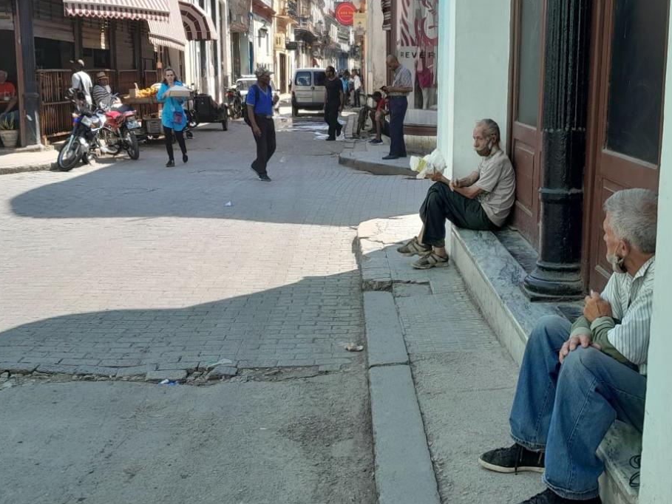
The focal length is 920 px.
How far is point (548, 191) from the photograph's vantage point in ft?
16.4

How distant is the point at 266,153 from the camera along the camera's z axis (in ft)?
48.0

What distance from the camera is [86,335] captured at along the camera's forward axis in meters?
5.93

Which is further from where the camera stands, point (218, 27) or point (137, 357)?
point (218, 27)

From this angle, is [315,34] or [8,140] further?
[315,34]

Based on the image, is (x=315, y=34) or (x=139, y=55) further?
(x=315, y=34)

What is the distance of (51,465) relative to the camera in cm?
392

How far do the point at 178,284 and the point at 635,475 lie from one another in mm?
4958

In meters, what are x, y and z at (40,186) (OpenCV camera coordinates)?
(-4.47, -0.99, 13.71)

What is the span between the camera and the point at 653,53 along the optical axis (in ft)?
14.3

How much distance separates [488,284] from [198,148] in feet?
50.7

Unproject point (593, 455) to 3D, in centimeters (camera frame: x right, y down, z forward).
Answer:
(83, 66, 303)

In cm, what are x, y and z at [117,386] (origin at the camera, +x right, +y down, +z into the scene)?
(-120, 74, 500)

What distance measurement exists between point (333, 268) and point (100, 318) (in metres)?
2.39

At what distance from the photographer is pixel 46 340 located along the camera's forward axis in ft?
19.0

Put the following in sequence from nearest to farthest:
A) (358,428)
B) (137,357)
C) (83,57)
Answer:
(358,428)
(137,357)
(83,57)

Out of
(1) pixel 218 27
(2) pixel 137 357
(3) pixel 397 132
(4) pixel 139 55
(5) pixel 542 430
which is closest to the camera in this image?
(5) pixel 542 430

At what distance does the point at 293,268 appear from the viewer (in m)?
8.05

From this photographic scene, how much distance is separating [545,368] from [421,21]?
17.6 m

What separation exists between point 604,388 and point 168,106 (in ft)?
45.9

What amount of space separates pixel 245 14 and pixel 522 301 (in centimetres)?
4355

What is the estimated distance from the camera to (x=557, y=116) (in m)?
4.91

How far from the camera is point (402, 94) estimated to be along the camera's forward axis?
54.2 ft
